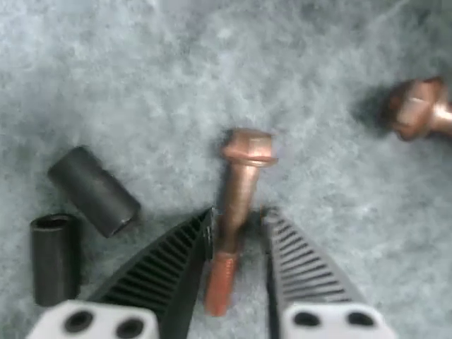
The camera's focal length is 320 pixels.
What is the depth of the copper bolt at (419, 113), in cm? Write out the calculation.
Physical size ~ 1.8 cm
Edges: (416, 79), (421, 136)
Size in the image = sqrt((421 - 416)**2 + (136 - 79)**2) = 57 px
Distance = focal length * physical size / size in the image = 320 * 1.8 / 57 = 10.1 cm
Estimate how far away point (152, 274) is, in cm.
9.5
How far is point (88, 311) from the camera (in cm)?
7.5
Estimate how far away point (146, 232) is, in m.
0.140
